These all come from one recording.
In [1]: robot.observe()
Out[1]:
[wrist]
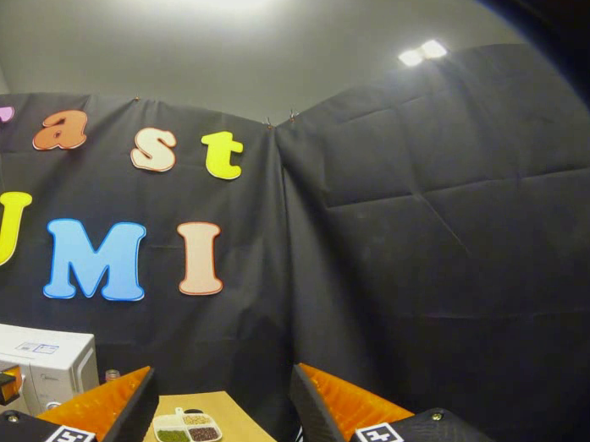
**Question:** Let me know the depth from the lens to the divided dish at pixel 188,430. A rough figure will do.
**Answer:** 419 millimeters.

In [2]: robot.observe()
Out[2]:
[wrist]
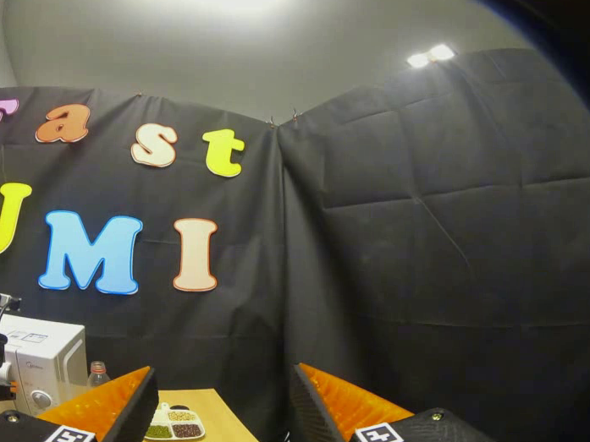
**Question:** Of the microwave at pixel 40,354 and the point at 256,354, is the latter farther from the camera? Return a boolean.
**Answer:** True

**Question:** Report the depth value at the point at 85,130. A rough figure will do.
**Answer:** 824 millimeters.

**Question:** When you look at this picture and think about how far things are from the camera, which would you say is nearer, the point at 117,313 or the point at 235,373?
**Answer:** The point at 117,313.

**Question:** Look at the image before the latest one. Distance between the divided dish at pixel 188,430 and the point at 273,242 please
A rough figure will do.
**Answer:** 781 millimeters.

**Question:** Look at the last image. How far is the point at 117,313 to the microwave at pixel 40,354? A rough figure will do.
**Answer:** 473 millimeters.

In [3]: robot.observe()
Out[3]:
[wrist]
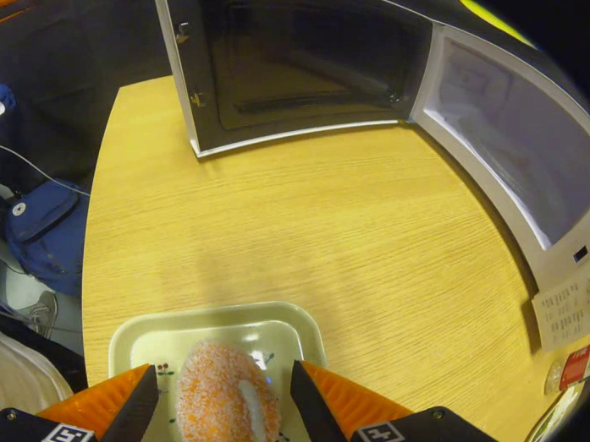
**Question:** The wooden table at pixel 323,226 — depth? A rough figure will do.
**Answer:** 237 millimeters.

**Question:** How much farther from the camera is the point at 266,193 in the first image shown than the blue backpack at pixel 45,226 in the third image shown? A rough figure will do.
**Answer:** 670 millimeters.

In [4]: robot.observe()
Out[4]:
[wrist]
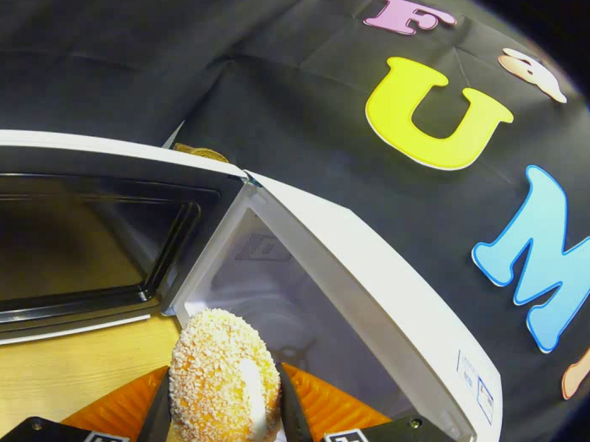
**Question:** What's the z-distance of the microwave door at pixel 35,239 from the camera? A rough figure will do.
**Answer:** 137 millimeters.

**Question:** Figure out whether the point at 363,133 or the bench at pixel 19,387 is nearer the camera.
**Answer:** The bench at pixel 19,387.

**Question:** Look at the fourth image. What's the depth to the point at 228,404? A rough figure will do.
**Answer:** 87 millimeters.

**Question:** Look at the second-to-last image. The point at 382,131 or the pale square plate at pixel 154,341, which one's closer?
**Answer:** The pale square plate at pixel 154,341.

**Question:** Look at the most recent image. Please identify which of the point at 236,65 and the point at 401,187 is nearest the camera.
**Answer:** The point at 401,187.

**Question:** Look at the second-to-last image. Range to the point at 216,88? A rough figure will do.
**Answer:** 216 millimeters.

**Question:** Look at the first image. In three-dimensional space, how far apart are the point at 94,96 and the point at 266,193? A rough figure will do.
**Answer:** 980 millimeters.

